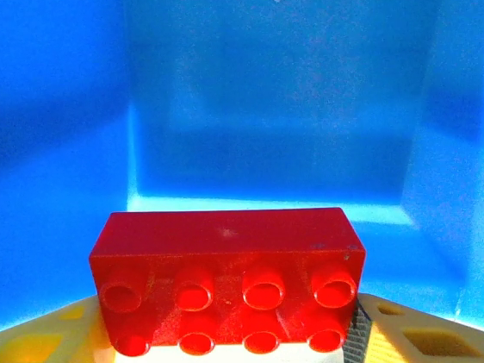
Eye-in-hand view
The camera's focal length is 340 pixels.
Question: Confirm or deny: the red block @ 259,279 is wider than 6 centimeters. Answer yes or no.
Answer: No

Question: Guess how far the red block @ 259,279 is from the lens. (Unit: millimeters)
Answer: Approximately 76 millimeters

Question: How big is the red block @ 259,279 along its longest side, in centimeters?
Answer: Approximately 6.3 centimeters

